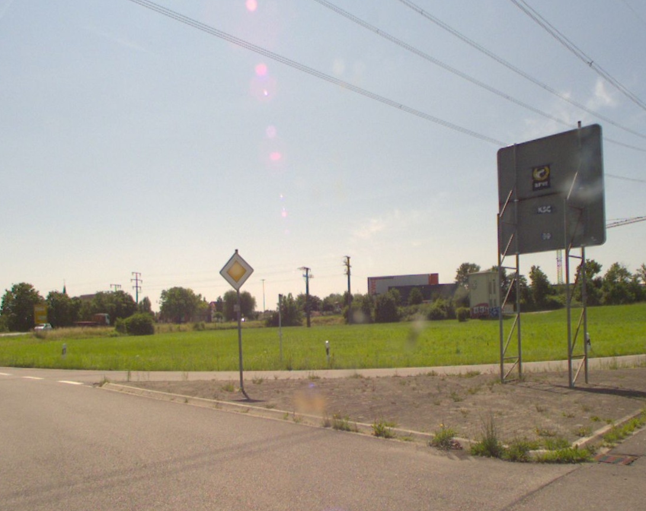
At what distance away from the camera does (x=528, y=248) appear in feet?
44.4

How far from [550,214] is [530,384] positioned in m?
3.80

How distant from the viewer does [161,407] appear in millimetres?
10597

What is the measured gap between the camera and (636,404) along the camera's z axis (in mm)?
9179

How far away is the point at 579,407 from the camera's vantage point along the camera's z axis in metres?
8.97

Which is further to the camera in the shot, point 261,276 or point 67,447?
point 261,276

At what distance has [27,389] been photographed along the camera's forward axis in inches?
555

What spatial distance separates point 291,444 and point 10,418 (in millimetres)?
5531

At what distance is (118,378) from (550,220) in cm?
1271

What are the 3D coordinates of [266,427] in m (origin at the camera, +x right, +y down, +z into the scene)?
(-0.87, 2.57, 8.45)

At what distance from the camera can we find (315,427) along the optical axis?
8.32m

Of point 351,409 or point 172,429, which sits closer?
point 172,429

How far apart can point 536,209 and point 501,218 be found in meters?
0.83

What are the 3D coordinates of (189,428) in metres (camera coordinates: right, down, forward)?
(-2.07, 2.63, 8.51)

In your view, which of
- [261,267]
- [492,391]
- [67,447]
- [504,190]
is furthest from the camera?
[504,190]

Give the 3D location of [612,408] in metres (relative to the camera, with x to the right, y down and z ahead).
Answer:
(4.52, 2.38, 9.00)

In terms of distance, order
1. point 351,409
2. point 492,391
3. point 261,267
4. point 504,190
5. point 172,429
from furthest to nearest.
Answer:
1. point 504,190
2. point 261,267
3. point 492,391
4. point 351,409
5. point 172,429

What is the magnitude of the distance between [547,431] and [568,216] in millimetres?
6982

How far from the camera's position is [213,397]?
11265 millimetres

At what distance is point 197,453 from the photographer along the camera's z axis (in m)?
6.74

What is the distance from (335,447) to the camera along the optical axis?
7014mm

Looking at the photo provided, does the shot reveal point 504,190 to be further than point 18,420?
Yes

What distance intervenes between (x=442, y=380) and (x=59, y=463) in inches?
351
